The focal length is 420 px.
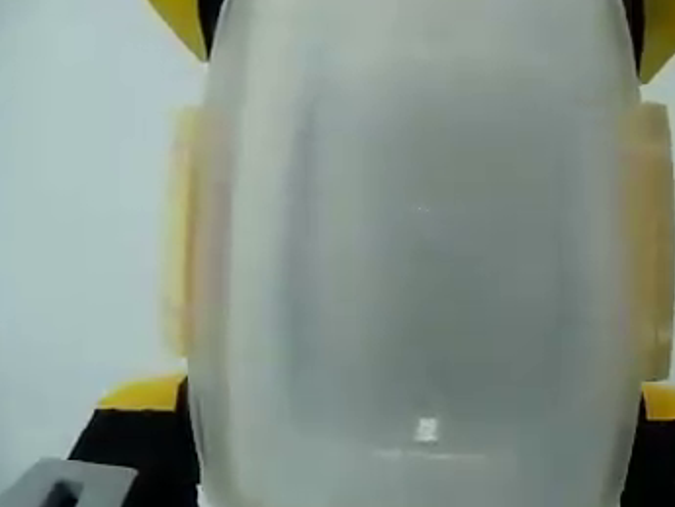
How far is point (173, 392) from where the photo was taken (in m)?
0.095

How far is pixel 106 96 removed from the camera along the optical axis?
0.202 meters

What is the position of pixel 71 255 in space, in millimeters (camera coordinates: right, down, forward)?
(-157, 7, 207)

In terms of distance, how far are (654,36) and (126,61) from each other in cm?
24.6

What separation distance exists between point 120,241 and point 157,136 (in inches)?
2.23

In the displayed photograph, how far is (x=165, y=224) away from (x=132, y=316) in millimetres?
52

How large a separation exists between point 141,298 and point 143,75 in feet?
0.380

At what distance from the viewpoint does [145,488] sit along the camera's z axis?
2.44 inches

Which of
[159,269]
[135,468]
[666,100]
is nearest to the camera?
[135,468]

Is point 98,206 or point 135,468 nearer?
point 135,468

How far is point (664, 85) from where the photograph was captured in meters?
0.124

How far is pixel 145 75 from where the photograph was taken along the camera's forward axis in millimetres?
194

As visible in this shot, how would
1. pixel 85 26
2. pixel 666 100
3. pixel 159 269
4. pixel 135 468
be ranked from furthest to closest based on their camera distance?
pixel 85 26
pixel 159 269
pixel 666 100
pixel 135 468

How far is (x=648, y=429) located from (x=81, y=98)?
299mm

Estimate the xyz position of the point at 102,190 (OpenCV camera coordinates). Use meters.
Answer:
(-0.130, -0.028, 0.200)

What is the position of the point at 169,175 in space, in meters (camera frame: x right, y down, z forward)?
(-0.082, -0.034, 0.186)

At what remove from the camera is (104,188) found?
19.9cm

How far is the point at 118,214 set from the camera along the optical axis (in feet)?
0.641

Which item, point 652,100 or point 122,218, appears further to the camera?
point 122,218

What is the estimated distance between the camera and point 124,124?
0.197m

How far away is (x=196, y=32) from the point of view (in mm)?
93

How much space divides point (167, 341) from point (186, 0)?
0.497ft

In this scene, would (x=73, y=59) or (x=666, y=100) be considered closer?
(x=666, y=100)
